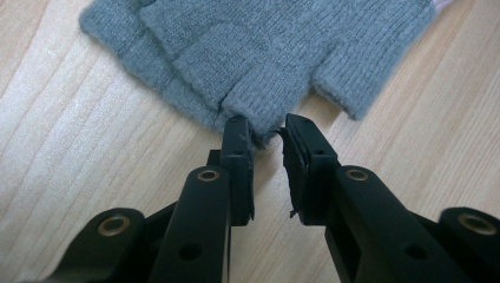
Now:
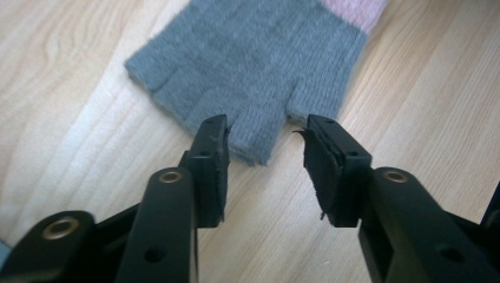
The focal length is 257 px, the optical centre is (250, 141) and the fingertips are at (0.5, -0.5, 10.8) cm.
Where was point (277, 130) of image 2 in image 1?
[293, 102]
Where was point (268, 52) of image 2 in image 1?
out of view
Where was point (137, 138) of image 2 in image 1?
[98, 115]
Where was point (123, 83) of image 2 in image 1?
[71, 37]
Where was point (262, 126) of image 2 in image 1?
[275, 94]
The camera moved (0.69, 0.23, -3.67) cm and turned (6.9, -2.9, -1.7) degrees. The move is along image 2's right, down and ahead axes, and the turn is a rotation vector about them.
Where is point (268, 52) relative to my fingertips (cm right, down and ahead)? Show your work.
In image 1: out of view, so can't triangulate
Estimated depth: about 15.6 cm
Right of the camera = (x - centre x) * depth / focal length = (268 - 250) * 15.6 / 257 = 1.1 cm
Down from the camera = (y - centre y) * depth / focal length = (52 - 141) * 15.6 / 257 = -5.4 cm
From the fingertips = (right, down, depth) - fingertips = (1.1, -5.4, 15.6) - (0.5, -0.5, 10.8) = (0.6, -4.9, 4.8) cm
Between the fingers? no
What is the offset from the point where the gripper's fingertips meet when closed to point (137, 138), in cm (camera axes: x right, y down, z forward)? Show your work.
In image 1: (98, 115)
Lens distortion: small
With the camera's turn undone = (98, 115) rotated by (-6.9, 2.9, 1.7) degrees = (116, 142)
Disparity in x = 116 - 137 = -21 px
Pixels from centre = 116 - 250 = -134 px
Depth = (focal length * move right - pixels from centre * move ahead) / disparity = (257 * 0.69 - (-134) * (-3.67)) / (-21) = (177.33 - 491.78) / (-21) = -314.45 / (-21) = 15.0 cm
Right of the camera = (x - centre x) * depth / focal length = (137 - 250) * 15.0 / 257 = -6.6 cm
Down from the camera = (y - centre y) * depth / focal length = (138 - 141) * 15.0 / 257 = -0.2 cm
From the fingertips = (right, down, depth) - fingertips = (-6.6, -0.2, 15.0) - (0.5, -0.5, 10.8) = (-7.1, 0.3, 4.2) cm
Between the fingers? no
